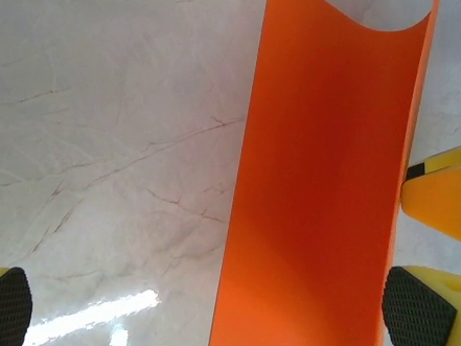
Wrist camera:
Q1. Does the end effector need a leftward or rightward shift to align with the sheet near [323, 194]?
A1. Right

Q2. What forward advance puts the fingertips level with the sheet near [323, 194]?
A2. 0.111 meters

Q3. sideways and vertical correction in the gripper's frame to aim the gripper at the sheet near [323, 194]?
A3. 0.063 meters to the right, then 0.051 meters down

